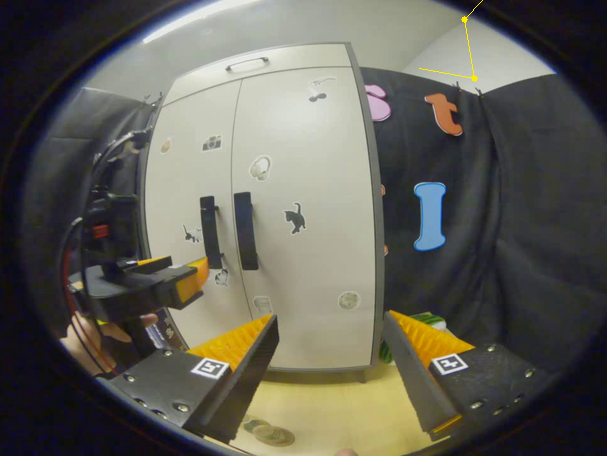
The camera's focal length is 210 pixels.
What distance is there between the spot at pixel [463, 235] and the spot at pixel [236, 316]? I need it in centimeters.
The distance is about 86.4cm.
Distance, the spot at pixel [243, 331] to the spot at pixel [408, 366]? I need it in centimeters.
They're about 10.4cm apart.
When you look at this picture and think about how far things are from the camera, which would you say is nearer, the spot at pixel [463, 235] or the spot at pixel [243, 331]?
It looks like the spot at pixel [243, 331] is nearer.
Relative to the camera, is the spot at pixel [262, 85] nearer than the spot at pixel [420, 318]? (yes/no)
Yes.
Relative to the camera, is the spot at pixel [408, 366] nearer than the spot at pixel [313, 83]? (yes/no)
Yes.
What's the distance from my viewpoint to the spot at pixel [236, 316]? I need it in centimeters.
39.0cm or so.
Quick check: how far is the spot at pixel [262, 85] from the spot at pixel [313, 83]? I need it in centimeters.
About 11.0cm, straight-line.
